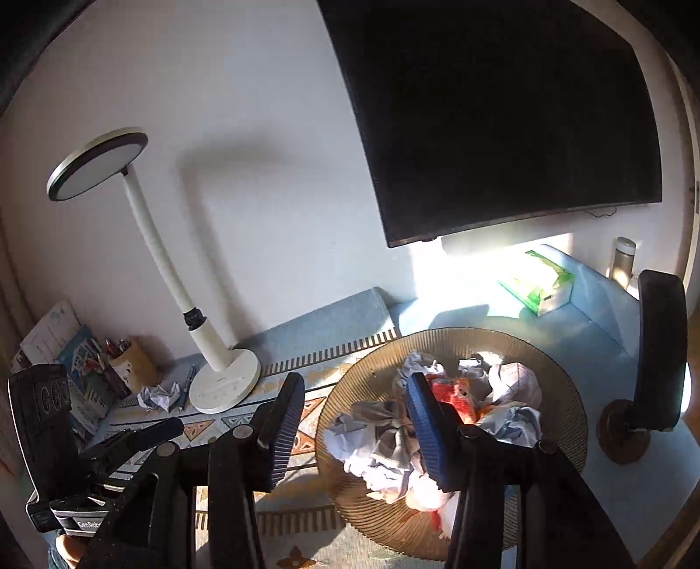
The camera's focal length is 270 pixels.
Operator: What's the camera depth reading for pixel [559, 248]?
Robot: Pixel [559, 248] lies at roughly 0.506 metres from the camera.
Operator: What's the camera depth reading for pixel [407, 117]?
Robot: Pixel [407, 117] lies at roughly 0.274 metres from the camera.
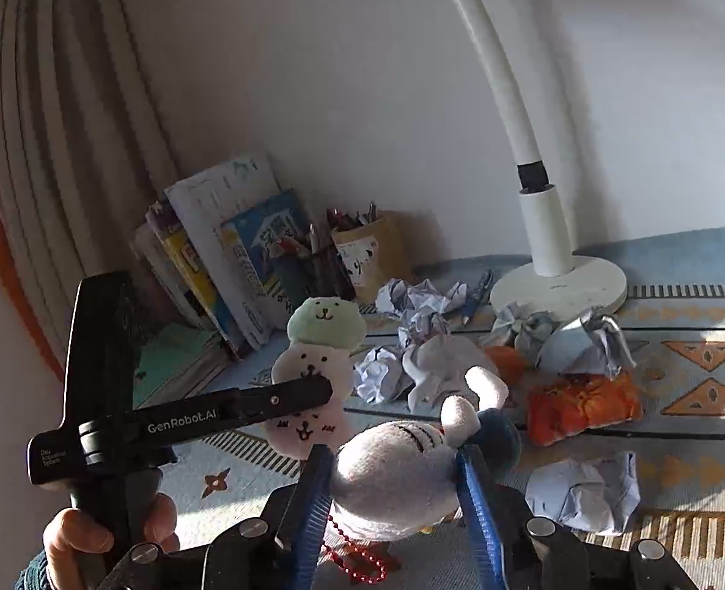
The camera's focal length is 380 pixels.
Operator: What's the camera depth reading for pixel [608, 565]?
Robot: Pixel [608, 565] lies at roughly 0.053 metres from the camera.
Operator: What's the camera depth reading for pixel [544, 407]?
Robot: Pixel [544, 407] lies at roughly 0.224 metres from the camera.
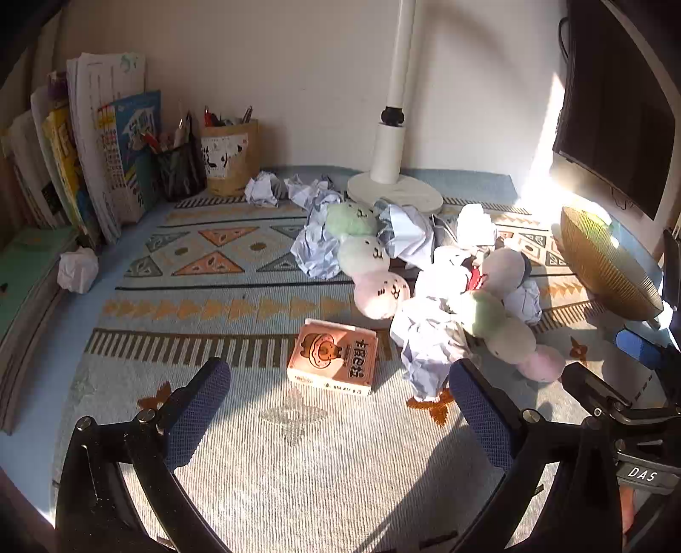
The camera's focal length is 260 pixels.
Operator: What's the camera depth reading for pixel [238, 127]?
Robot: Pixel [238, 127] lies at roughly 0.313 metres from the camera.
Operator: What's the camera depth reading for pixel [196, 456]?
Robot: Pixel [196, 456] lies at roughly 0.123 metres from the camera.
